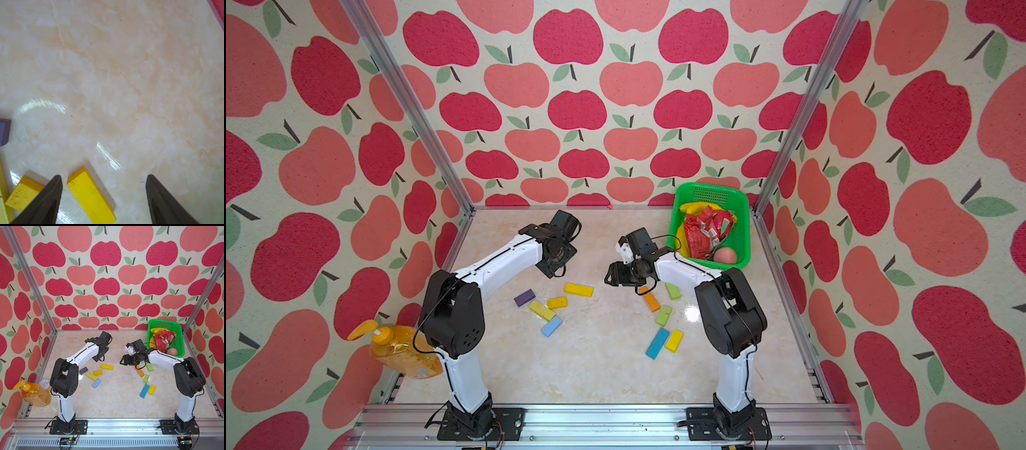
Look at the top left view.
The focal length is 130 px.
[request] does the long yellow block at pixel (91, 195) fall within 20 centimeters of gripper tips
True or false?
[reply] true
